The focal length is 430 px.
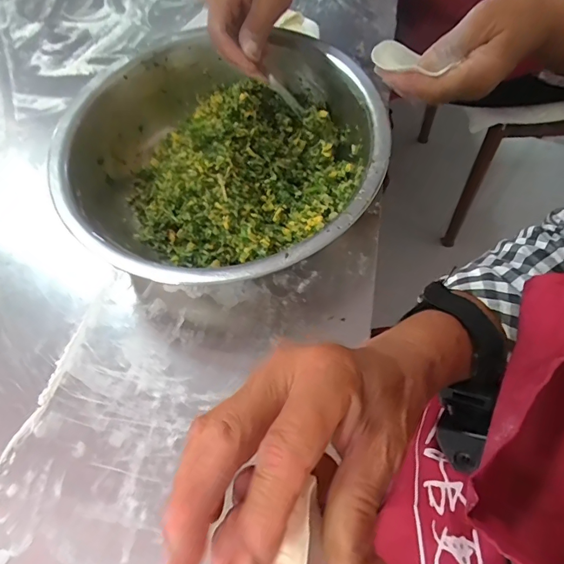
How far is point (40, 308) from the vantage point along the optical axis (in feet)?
1.31

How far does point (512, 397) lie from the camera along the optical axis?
0.675ft

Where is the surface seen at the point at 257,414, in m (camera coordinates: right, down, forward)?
(-0.009, 0.052, 0.167)

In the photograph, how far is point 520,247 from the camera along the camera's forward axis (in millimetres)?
300

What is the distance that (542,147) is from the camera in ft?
3.96

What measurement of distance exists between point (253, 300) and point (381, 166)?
16.0cm

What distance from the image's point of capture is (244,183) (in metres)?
0.40

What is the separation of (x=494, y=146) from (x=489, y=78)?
0.99 meters

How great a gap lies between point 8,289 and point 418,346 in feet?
1.25

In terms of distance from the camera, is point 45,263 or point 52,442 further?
point 45,263

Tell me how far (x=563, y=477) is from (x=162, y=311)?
313 mm

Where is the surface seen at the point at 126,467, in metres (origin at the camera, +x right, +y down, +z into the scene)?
(-0.120, 0.143, 0.331)

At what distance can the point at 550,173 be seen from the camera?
4.336ft

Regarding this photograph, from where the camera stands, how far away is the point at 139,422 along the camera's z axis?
346 mm

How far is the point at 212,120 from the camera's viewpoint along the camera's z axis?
1.354 ft

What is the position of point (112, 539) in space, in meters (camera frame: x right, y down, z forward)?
(-0.123, 0.187, 0.310)

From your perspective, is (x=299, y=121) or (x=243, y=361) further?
(x=299, y=121)

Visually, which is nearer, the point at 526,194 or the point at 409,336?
the point at 409,336

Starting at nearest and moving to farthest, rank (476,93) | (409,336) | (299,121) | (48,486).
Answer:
(409,336) → (48,486) → (476,93) → (299,121)

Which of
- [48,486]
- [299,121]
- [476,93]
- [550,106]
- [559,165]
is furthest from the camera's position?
[559,165]

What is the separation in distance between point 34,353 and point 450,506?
0.35 m

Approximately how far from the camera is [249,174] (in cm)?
41.0

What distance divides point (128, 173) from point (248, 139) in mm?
132
